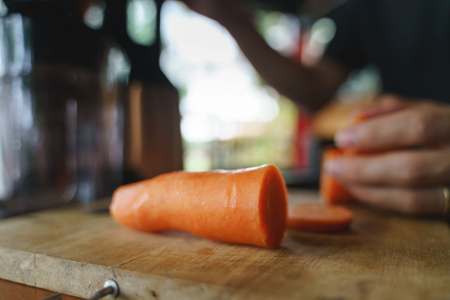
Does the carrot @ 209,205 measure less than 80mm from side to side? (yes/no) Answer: yes
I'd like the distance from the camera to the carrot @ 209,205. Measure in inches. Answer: The camera is 9.4in from the carrot @ 209,205.
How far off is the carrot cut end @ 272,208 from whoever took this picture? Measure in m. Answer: The carrot cut end @ 272,208 sits about 0.228m away.
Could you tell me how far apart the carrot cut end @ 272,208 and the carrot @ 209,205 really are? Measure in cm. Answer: It comes to 3.8cm.
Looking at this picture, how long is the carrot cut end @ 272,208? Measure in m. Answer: 0.047m end to end.
